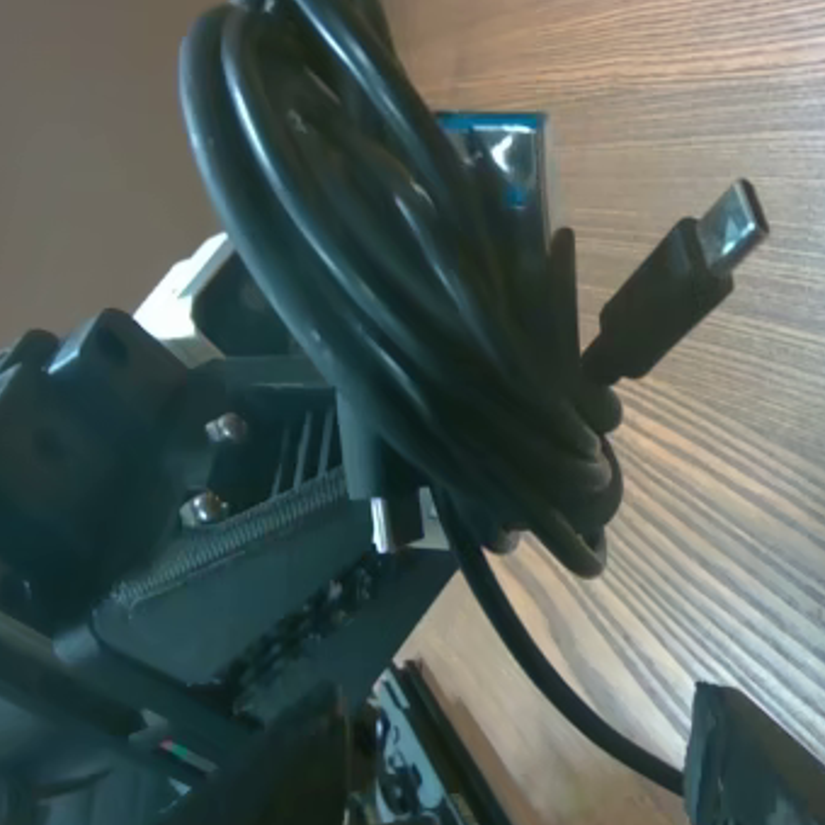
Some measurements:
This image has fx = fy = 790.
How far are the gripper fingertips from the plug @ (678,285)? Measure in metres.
about 0.054 m
